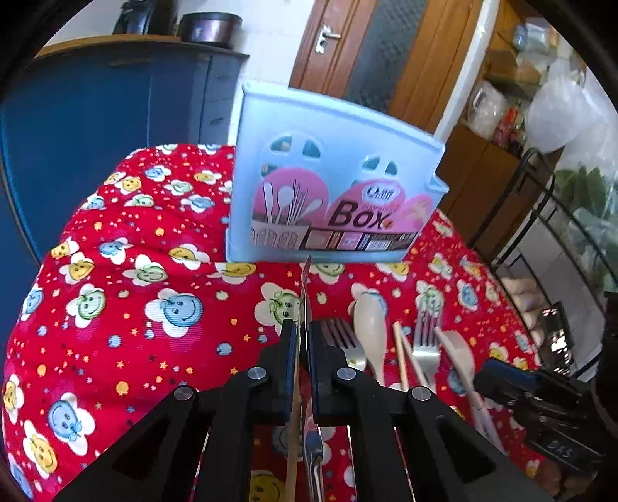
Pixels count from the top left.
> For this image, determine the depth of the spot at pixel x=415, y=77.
89.1 cm
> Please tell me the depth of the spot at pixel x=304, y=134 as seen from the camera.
12.5 cm
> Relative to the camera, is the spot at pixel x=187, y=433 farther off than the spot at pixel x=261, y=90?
nope
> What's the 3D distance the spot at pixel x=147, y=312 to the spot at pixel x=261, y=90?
14.9 cm
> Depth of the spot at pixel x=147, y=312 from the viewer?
12.8 cm
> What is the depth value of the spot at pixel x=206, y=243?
20.6 cm
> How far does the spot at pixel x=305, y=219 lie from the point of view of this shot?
16.9 cm
